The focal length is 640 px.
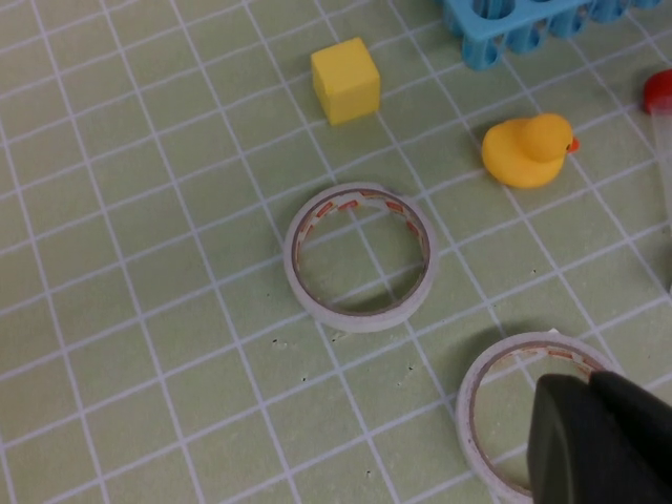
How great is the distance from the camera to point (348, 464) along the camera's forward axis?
360mm

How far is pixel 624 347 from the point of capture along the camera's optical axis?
1.240 ft

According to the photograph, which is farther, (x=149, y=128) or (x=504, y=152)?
(x=149, y=128)

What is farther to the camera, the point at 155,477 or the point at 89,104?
the point at 89,104

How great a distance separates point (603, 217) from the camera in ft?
1.349

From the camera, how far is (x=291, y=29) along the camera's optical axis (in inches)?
19.24

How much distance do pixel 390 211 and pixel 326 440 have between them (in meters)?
0.151

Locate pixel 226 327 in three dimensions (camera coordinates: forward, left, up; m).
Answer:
(0.395, 0.070, -0.042)

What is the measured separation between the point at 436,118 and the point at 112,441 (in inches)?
11.62

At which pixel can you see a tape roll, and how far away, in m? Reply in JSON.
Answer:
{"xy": [488, 410], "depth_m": 0.367}

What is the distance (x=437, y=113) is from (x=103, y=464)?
12.21 inches

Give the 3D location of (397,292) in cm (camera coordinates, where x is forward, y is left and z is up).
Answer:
(39.8, -3.6, -2.1)

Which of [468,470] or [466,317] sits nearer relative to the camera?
[468,470]

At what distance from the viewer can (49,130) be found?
1.521 feet

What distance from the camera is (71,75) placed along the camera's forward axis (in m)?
0.483

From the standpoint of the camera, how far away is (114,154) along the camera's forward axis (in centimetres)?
45.2

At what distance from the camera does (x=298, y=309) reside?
0.397 metres

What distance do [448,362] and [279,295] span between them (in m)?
0.112
